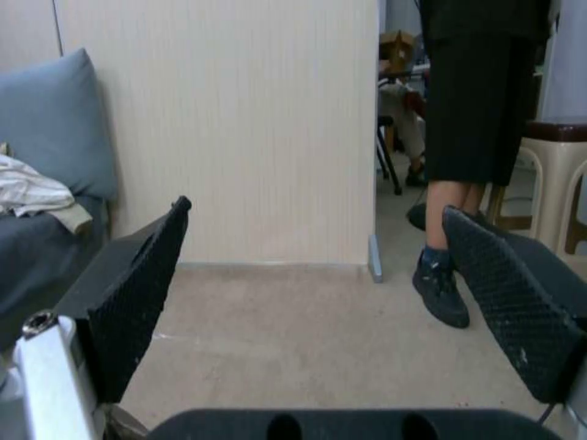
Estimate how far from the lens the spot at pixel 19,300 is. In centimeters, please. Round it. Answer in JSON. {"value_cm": 91}
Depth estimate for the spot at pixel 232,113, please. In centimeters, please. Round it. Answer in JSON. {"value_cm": 118}
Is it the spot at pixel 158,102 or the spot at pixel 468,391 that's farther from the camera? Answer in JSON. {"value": "spot at pixel 158,102"}
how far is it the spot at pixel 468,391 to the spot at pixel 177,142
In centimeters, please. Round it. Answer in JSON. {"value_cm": 117}
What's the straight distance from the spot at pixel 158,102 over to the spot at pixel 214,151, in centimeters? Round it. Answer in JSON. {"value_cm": 27}
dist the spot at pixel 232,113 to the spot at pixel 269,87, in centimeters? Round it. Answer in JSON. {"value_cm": 17}
